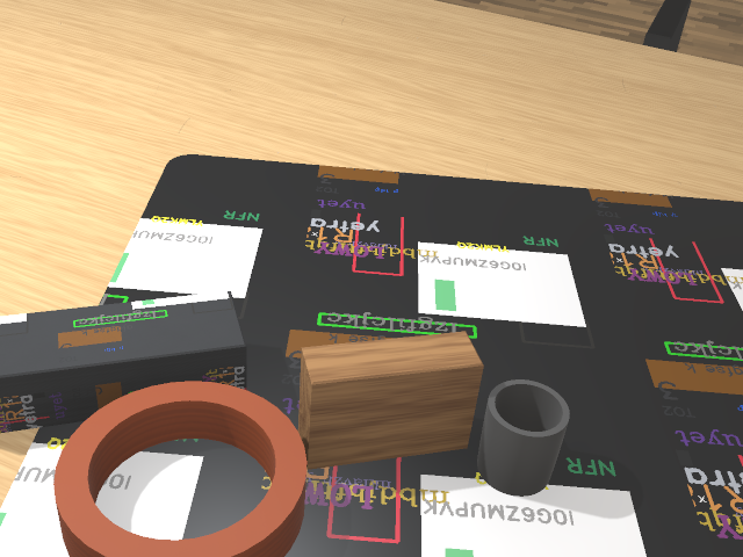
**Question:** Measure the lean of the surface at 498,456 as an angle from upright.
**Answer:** Around 1°

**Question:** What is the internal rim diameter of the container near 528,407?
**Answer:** Around 3cm

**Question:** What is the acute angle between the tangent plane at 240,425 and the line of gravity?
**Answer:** Around 0°

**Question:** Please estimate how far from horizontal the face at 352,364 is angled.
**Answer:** Around 0°

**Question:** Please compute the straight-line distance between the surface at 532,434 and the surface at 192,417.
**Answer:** Around 15cm

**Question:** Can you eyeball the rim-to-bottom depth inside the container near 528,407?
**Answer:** Around 4cm

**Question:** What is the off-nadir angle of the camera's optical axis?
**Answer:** Around 55°

